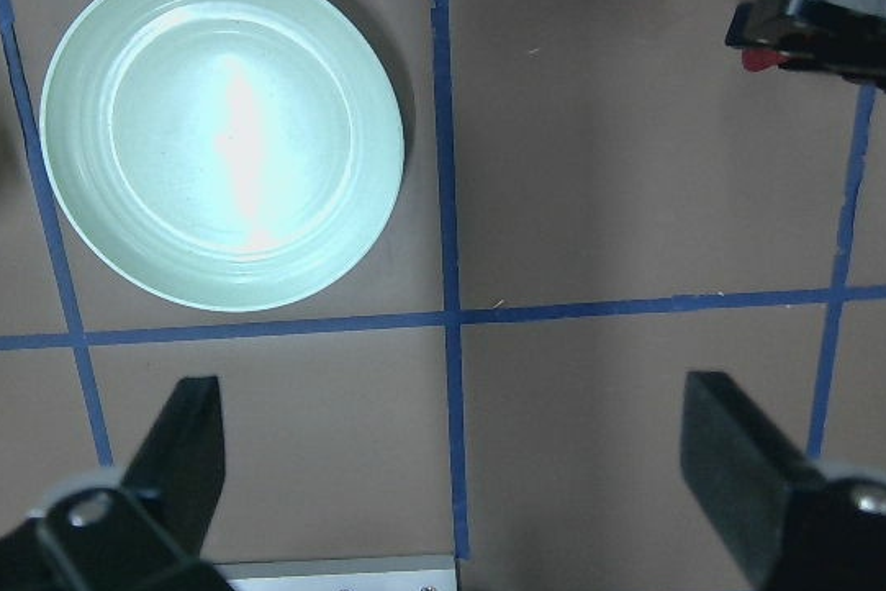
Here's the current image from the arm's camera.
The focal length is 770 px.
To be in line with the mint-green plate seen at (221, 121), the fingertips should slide 4.6 inches to the left.
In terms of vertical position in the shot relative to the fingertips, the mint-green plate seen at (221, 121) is further up.
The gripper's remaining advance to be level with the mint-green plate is 11.1 inches.
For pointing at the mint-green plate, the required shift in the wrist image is up.
